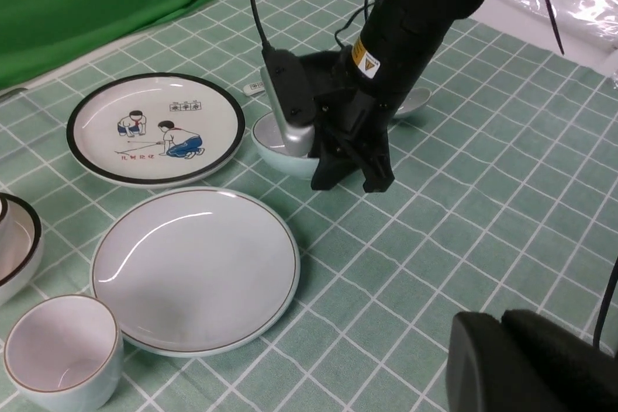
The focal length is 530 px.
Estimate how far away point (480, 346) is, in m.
0.099
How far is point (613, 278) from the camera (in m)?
0.500
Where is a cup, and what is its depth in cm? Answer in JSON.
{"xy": [65, 342], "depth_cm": 39.4}
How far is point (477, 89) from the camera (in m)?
0.705
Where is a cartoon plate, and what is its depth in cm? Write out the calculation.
Pixel: (156, 124)
Edges: (66, 130), (244, 130)
Size in pixels = 244 − 66 = 178 px
Physical size ≈ 18.7 cm
Depth = focal length × physical size / size in pixels = 530 × 18.7 / 178 = 55.7 cm
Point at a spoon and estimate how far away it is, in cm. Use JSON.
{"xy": [418, 98], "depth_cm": 66.8}
